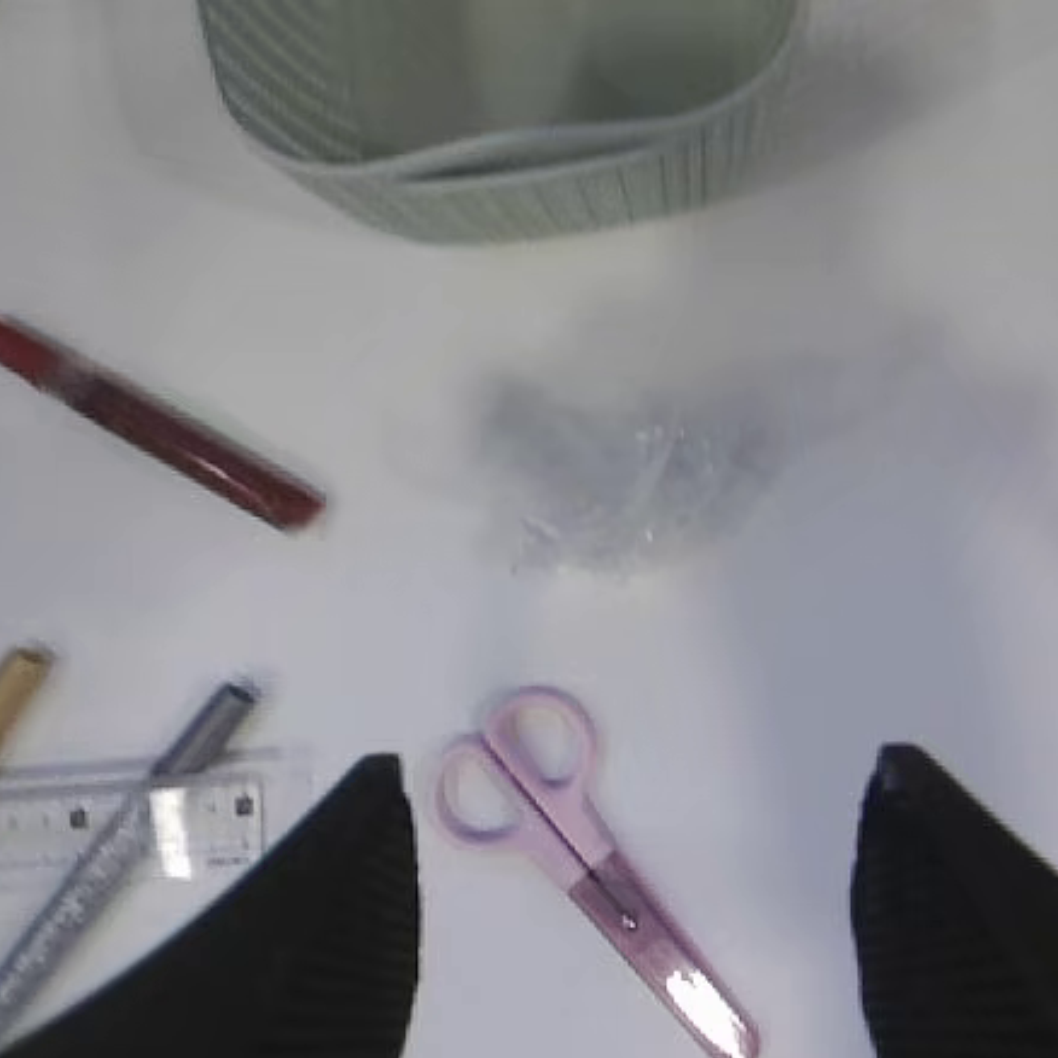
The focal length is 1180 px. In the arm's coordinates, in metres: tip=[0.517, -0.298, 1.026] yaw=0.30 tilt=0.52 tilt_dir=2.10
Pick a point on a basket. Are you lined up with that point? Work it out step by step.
Basket: pixel (503, 182)
Spot straight below the gripper: (715, 684)
Error right in the image ≈ -0.048 m
Error up in the image ≈ 0.127 m
Image right, in the arm's axes = (cos(yaw), sin(yaw)) = (cos(0.30), sin(0.30)) = (0.955, 0.296)
Image up, in the arm's axes = (-sin(yaw), cos(yaw)) = (-0.296, 0.955)
Move = error right * image right + error up * image up = -0.048 * (0.955, 0.296) + 0.127 * (-0.296, 0.955) = (-0.083, 0.107) m
New position = tip + move = (0.517, -0.298) + (-0.083, 0.107) = (0.434, -0.191) m
Distance to move = sqrt((-0.083)^2 + 0.107^2) = 0.135 m
Lined up (within 0.02 m)? 0.135 >= 0.02, so no
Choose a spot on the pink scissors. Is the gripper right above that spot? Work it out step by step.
Pink scissors: pixel (590, 873)
Spot straight below the gripper: (715, 684)
Error right in the image ≈ -0.036 m
Error up in the image ≈ -0.053 m
Image right, in the arm's axes = (cos(yaw), sin(yaw)) = (cos(0.30), sin(0.30)) = (0.955, 0.296)
Image up, in the arm's axes = (-sin(yaw), cos(yaw)) = (-0.296, 0.955)
Move = error right * image right + error up * image up = -0.036 * (0.955, 0.296) + (-0.053) * (-0.296, 0.955) = (-0.019, -0.061) m
New position = tip + move = (0.517, -0.298) + (-0.019, -0.061) = (0.498, -0.359) m
Distance to move = sqrt((-0.019)^2 + (-0.061)^2) = 0.064 m
Lined up (within 0.02 m)? 0.064 >= 0.02, so no
